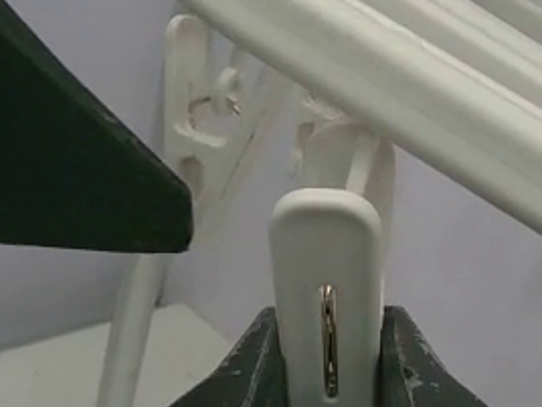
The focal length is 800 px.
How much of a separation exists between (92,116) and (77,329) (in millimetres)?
703

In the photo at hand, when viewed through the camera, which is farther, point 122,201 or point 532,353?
point 532,353

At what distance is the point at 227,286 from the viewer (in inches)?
32.72

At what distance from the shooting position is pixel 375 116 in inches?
5.09

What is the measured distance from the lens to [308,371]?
0.11 metres

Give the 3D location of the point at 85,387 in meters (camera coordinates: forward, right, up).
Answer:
(0.723, -0.163, -0.165)

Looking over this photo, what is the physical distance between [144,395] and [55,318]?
167mm

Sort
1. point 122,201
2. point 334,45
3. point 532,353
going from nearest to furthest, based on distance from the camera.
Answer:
point 334,45, point 122,201, point 532,353

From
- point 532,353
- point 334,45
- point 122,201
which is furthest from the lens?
point 532,353

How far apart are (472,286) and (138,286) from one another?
0.27m

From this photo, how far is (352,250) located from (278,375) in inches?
0.84

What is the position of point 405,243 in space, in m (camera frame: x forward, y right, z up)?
(0.653, 0.113, -0.034)

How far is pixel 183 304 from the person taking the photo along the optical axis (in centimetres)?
88.4

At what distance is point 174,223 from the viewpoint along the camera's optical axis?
16.4 cm

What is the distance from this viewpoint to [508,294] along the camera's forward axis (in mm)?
591

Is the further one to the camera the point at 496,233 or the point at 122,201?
the point at 496,233

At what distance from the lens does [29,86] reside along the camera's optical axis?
162 millimetres

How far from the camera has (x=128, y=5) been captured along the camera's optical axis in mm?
741

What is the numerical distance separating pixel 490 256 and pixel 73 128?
1.595 ft

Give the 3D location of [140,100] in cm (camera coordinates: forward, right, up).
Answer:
(79.5, -12.5, 10.0)

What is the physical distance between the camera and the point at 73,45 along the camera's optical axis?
720 millimetres

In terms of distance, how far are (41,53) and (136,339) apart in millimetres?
367
